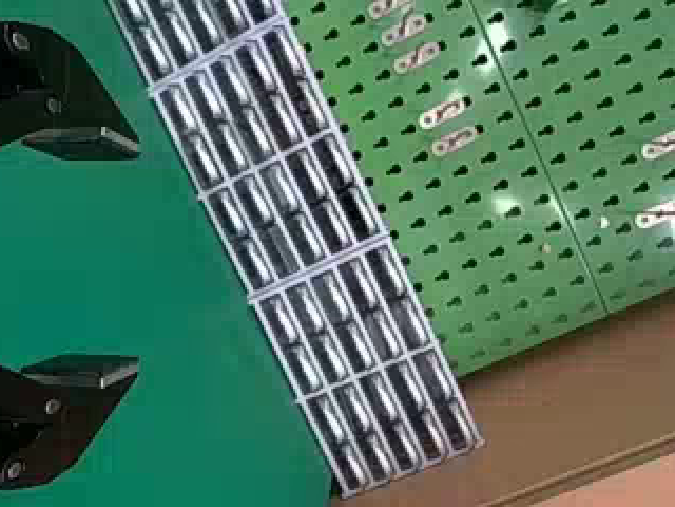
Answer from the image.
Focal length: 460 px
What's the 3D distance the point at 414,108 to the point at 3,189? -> 23.2 inches
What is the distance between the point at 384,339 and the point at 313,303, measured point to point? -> 4.5 inches
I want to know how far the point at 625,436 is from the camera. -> 21.4 inches
